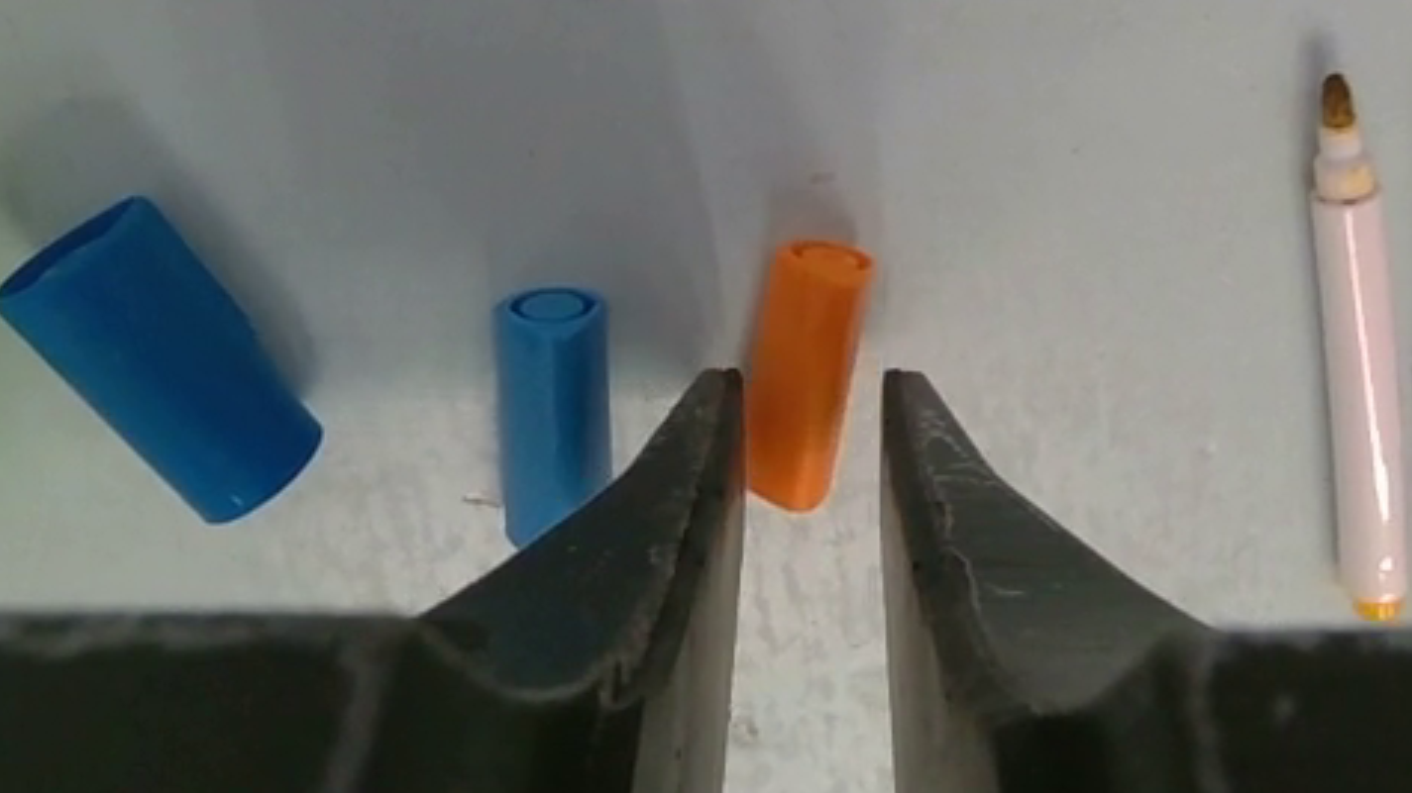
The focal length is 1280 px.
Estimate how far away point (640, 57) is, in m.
0.14
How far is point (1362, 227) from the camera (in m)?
0.17
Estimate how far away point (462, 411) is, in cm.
14.7
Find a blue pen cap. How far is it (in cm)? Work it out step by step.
Position in the image: (117, 307)
Endpoints: (59, 241), (292, 474)
Apparent size = sqrt((292 - 59)^2 + (474 - 241)^2) = 330 px
Actual size: about 3.2 cm
Distance = focal length * actual size / apparent size = 1280 * 3.2 / 330 = 12.4 cm
